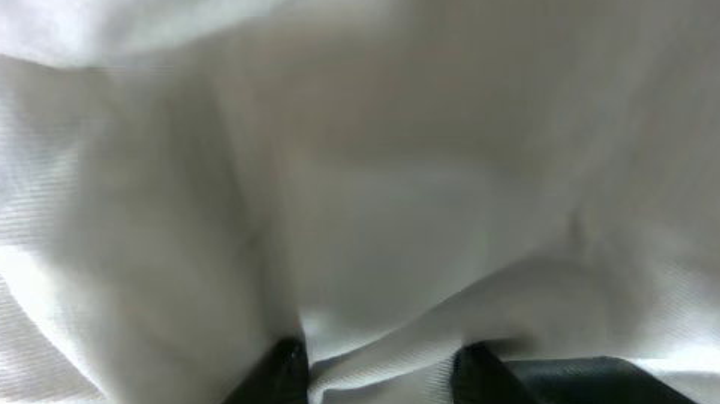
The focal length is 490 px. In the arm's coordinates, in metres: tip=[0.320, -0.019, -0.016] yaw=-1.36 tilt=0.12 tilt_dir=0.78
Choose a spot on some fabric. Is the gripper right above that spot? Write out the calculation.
Fabric: at (392, 139)
Spot straight below the gripper: (363, 363)
Error right in the picture: about 0.004 m
Error up in the picture: about 0.045 m
Picture right, in the arm's axes = (cos(yaw), sin(yaw)) = (cos(-1.36), sin(-1.36)) = (0.209, -0.978)
Picture up, in the arm's axes = (-sin(yaw), cos(yaw)) = (0.978, 0.209)
Move = error right * picture right + error up * picture up = 0.004 * (0.209, -0.978) + 0.045 * (0.978, 0.209) = (0.045, 0.005) m
New position = tip + move = (0.320, -0.019) + (0.045, 0.005) = (0.365, -0.014) m
Distance to move = sqrt(0.045^2 + 0.005^2) = 0.045 m
Lined up (within 0.02 m)? 0.045 >= 0.02, so no
